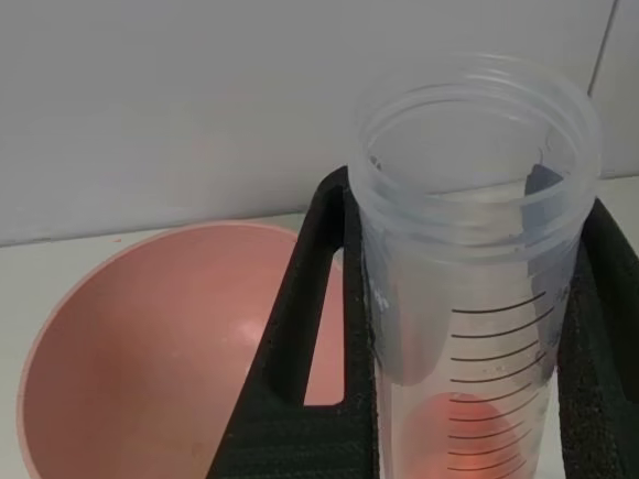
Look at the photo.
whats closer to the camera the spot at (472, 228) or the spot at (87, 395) spot at (472, 228)
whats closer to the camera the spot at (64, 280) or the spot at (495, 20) spot at (495, 20)
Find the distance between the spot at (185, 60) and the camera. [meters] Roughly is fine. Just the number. 0.35
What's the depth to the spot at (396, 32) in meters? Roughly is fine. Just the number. 0.35
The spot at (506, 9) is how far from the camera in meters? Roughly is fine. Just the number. 0.34
